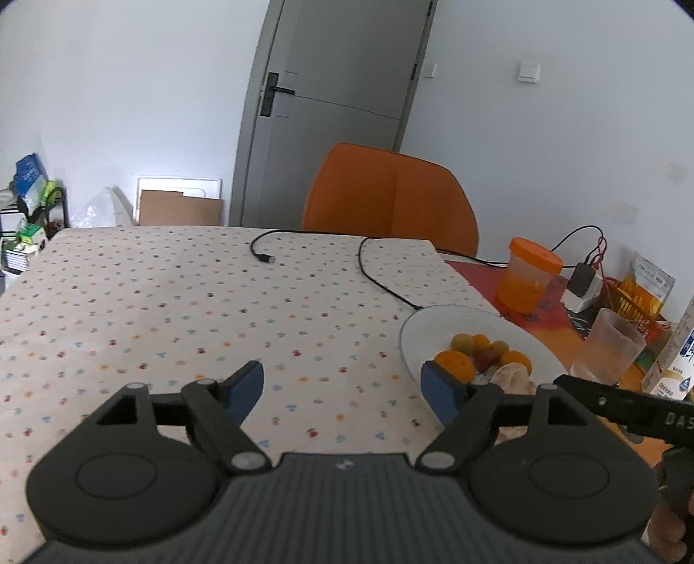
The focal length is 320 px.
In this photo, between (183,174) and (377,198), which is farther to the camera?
(183,174)

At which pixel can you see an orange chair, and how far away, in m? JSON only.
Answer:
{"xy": [390, 195], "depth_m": 0.793}

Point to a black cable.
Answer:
(362, 265)

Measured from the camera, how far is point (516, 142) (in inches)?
37.84

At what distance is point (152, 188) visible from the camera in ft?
4.583

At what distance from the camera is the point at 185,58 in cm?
112.4

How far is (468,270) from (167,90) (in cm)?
156.9

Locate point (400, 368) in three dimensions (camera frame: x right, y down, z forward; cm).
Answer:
(5.4, 7.8, 30.8)

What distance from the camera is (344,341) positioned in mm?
324

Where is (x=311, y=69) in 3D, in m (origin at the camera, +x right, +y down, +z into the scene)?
(-0.173, -1.111, 1.346)

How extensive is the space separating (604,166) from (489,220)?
52.5 centimetres

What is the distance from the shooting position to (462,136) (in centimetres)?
123.2

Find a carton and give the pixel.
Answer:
[676,360]

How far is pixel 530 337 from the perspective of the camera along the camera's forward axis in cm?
34.4

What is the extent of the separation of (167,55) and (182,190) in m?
0.737

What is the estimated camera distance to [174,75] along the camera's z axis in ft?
3.781

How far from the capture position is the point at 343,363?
294 millimetres

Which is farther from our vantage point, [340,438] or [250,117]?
[250,117]

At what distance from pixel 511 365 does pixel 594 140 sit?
2.798 feet

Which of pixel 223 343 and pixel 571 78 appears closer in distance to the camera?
pixel 223 343
